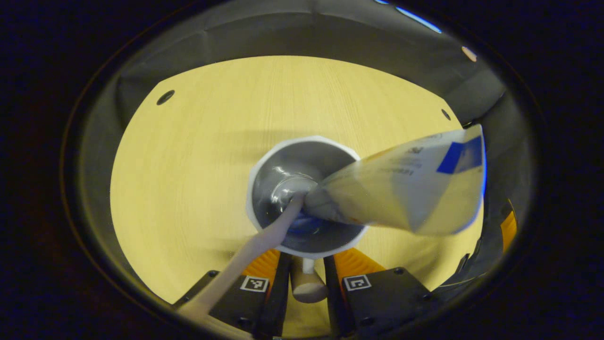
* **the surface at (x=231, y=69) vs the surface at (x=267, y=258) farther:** The surface at (x=231, y=69)
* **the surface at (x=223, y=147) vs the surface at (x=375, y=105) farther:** The surface at (x=375, y=105)
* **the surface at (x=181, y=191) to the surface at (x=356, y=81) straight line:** 380 millimeters
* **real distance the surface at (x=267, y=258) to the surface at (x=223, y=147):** 162 millimeters
